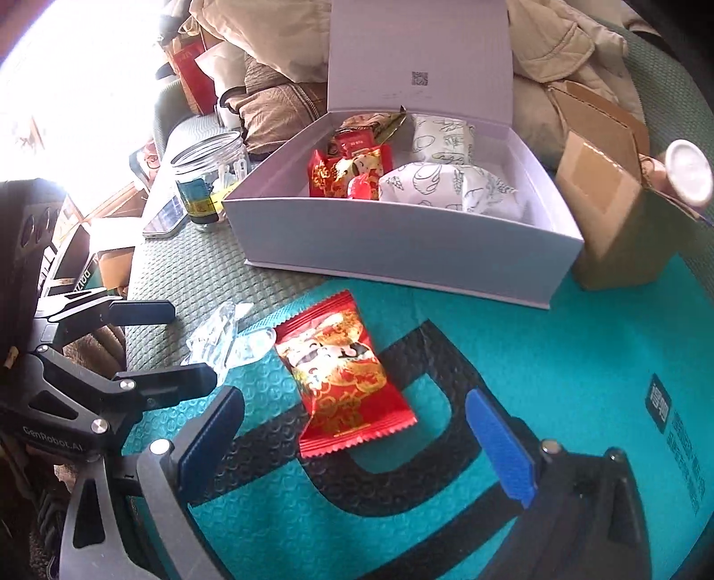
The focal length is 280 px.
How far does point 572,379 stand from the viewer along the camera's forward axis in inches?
4.92

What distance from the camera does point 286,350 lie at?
5.41 inches

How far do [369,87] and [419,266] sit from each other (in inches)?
9.95

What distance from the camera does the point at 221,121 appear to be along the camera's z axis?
495mm

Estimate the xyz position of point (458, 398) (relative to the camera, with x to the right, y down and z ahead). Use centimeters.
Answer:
(5.4, 4.7, 13.1)

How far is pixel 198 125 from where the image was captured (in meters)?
0.574

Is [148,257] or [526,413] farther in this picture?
[148,257]

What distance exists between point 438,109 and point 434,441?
321 millimetres

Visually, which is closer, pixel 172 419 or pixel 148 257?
pixel 172 419

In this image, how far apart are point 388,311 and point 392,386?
0.055m

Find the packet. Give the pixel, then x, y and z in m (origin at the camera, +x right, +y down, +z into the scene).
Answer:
[346, 379], at (-0.004, 0.032, 0.120)

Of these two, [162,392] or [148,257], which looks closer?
[162,392]

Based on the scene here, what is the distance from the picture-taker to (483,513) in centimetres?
9.5

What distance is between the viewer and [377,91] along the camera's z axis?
0.810 feet

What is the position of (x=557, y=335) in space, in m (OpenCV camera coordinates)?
(0.132, 0.018, 0.143)

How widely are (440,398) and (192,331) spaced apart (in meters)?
0.169

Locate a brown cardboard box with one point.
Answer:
(612, 214)

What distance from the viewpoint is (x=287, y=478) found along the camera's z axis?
11.4 cm

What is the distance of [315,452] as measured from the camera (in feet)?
0.356
